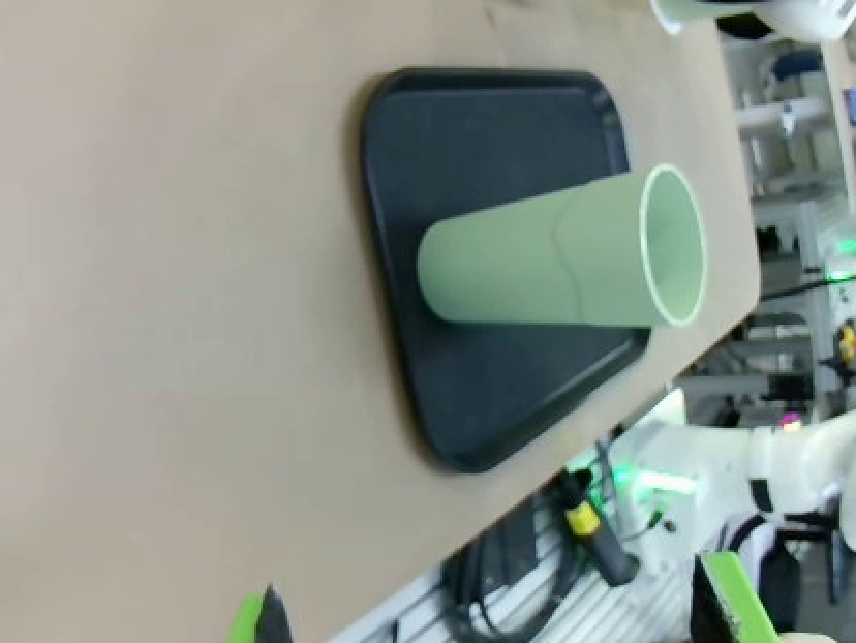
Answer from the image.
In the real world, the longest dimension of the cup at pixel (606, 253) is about 17.0 cm.
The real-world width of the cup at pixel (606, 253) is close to 7.1 cm.
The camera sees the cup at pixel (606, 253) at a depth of 36.8 cm.
